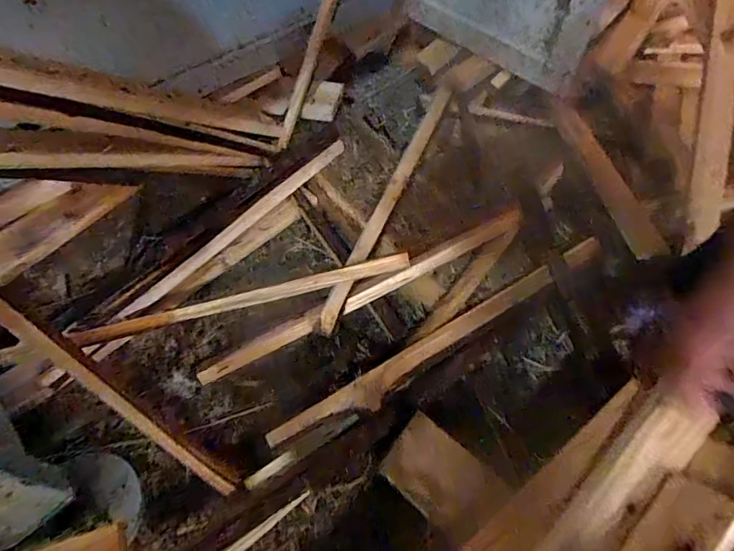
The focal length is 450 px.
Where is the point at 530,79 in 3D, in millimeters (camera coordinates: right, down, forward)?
(247, -296, 678)

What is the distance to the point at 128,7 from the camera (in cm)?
50.4

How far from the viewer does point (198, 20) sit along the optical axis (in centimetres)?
57.4

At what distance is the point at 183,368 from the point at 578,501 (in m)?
0.447

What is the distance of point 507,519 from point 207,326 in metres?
0.405

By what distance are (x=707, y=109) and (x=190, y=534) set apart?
0.879 meters

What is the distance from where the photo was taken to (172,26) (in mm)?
555

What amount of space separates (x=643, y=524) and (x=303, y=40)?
72.5cm

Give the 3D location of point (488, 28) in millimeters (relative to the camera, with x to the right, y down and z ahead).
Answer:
(184, -373, 677)

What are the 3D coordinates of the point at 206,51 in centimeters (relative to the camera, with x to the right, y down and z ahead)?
(-21.7, -30.2, 60.6)

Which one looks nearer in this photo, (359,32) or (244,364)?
(244,364)

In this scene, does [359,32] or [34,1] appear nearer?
[34,1]

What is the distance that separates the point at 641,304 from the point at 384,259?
34.4 cm

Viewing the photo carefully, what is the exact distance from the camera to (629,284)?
60.0cm

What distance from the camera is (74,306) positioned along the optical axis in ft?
1.889

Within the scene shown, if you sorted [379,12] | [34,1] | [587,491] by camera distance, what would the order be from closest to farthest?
[587,491]
[34,1]
[379,12]

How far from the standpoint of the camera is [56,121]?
1.534ft

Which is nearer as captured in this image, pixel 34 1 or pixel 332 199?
pixel 34 1

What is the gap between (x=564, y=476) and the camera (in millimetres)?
400

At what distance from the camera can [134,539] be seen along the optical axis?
444mm

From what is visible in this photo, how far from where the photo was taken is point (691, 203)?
62.9 cm

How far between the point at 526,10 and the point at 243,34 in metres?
0.396

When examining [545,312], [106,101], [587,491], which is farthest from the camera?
[545,312]
